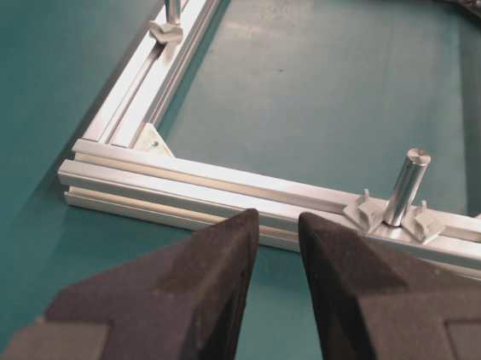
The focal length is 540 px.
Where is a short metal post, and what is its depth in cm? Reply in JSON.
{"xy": [418, 157], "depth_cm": 27.1}
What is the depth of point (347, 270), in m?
0.094
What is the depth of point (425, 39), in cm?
48.9
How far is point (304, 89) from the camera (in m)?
0.428
